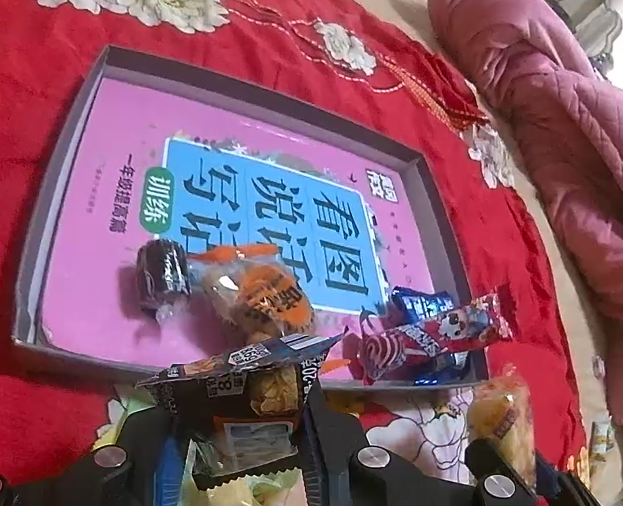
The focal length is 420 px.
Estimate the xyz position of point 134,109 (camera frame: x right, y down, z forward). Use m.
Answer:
(-0.121, -0.102, 0.261)

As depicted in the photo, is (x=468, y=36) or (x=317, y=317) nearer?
(x=317, y=317)

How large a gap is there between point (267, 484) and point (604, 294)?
0.664 meters

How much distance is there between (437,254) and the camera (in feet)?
1.144

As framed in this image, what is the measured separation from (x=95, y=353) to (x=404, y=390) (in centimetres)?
16.9

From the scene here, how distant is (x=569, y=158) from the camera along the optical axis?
668 mm

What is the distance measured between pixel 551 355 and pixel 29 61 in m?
0.571

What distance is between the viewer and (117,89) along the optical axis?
10.28 inches

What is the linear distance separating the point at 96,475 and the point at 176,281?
135mm

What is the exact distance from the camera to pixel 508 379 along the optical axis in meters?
0.214

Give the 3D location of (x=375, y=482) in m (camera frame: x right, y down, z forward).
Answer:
(0.014, 0.044, 0.071)

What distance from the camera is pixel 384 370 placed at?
247mm

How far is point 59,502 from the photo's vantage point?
0.053 meters

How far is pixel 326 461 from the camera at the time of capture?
0.078m

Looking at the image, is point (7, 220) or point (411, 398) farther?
point (411, 398)

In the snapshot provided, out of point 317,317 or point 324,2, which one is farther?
point 324,2

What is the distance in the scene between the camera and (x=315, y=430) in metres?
0.088

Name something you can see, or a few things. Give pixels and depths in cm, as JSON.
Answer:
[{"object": "black snack packet", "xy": [242, 392], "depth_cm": 9.0}, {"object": "dark round snack", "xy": [161, 271], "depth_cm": 19.0}, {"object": "orange packet", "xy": [263, 298], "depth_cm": 20.5}, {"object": "grey tray", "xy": [53, 186], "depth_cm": 18.4}, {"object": "red wrapper", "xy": [432, 342], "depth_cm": 24.7}]
